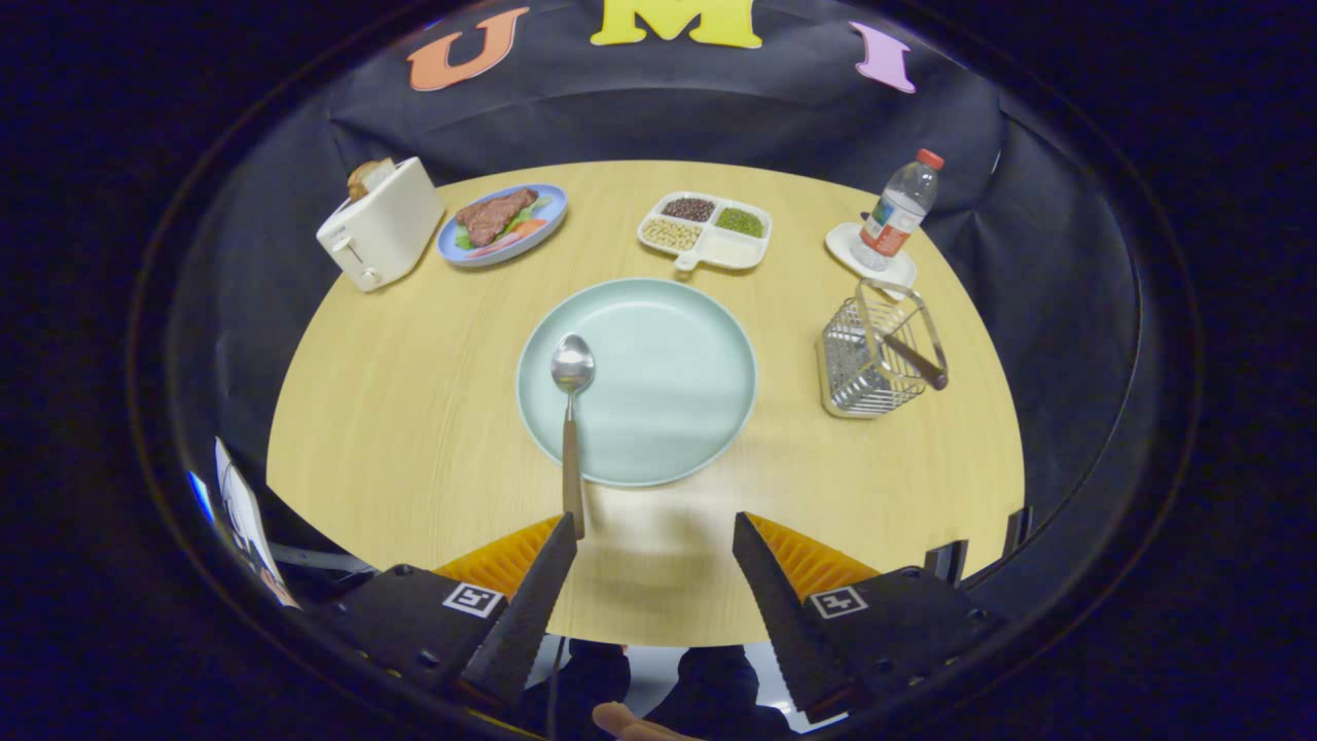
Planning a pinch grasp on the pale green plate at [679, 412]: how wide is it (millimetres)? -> 205 mm.
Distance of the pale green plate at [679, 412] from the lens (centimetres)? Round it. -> 27 cm.
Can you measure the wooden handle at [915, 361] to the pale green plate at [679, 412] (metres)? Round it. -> 0.20 m.
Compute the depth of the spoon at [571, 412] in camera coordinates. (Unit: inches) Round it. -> 10 in.
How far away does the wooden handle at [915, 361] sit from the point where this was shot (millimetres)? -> 194 mm.
